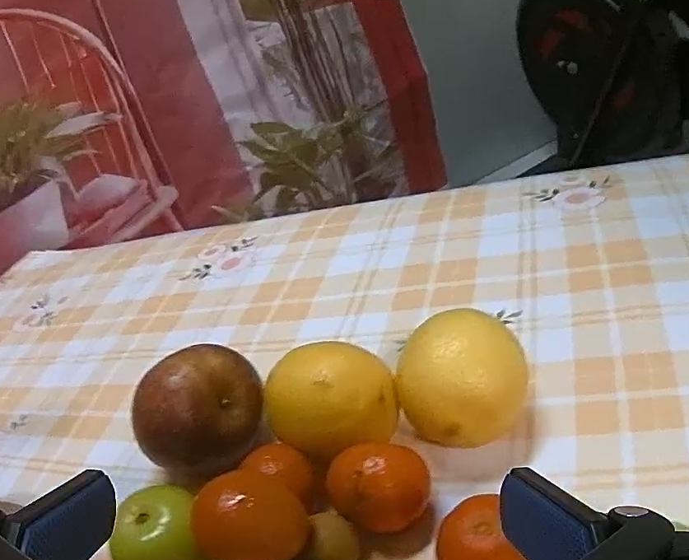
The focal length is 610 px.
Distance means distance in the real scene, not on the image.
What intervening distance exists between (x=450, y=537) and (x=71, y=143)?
2.337 ft

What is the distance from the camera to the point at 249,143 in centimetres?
89.5

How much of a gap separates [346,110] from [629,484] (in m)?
0.846

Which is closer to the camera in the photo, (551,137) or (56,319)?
(56,319)

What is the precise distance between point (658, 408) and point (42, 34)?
76.0 cm

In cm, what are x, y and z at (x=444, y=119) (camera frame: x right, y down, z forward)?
(25.1, -40.2, 148.3)

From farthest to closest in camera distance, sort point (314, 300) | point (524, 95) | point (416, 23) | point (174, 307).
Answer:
1. point (524, 95)
2. point (416, 23)
3. point (174, 307)
4. point (314, 300)

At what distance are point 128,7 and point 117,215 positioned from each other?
0.937ft

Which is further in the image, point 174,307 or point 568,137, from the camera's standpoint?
point 568,137

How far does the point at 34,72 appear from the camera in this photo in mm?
671

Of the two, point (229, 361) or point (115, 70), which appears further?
point (115, 70)

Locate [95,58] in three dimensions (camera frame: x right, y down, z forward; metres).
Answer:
(-0.318, -0.294, 0.719)

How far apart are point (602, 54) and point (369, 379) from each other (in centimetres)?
118.3

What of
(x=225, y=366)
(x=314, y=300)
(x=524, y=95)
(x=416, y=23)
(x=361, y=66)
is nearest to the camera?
(x=225, y=366)

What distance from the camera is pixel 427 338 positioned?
0.250 meters

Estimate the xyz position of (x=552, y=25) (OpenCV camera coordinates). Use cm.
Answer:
(47.4, -58.0, 125.6)

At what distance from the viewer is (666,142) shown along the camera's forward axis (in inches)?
46.60

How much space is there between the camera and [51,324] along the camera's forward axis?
0.497 metres

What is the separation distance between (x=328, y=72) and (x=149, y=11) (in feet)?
1.003

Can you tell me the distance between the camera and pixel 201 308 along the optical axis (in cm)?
43.6

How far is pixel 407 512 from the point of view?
0.713ft

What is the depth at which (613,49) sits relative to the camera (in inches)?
44.15

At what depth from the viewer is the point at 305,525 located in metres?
0.205
